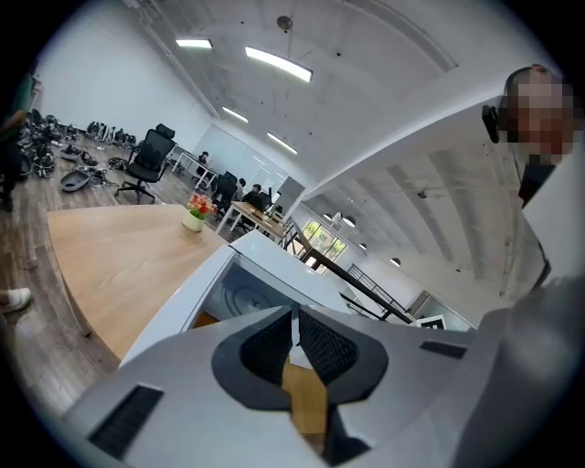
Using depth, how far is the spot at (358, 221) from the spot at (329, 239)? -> 1625mm
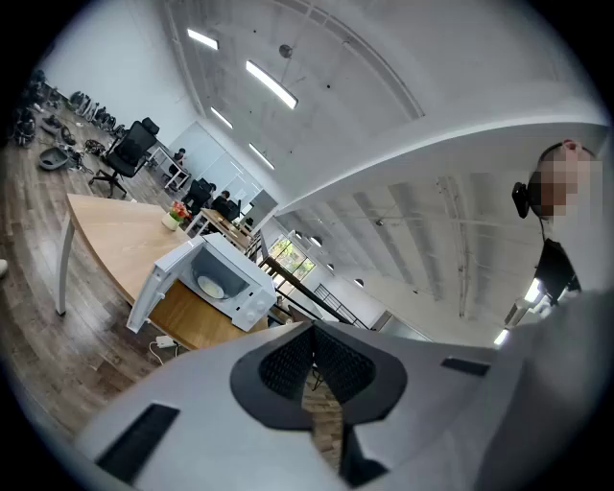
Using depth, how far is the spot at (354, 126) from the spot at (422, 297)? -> 6355mm
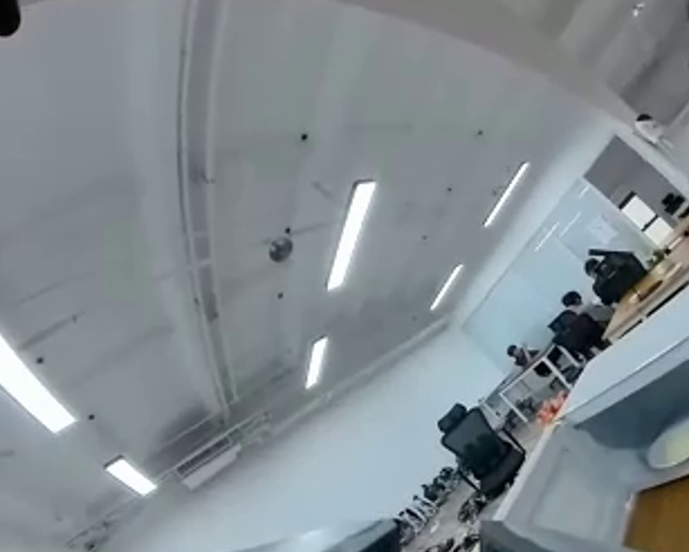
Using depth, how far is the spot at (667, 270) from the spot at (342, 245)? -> 2567mm
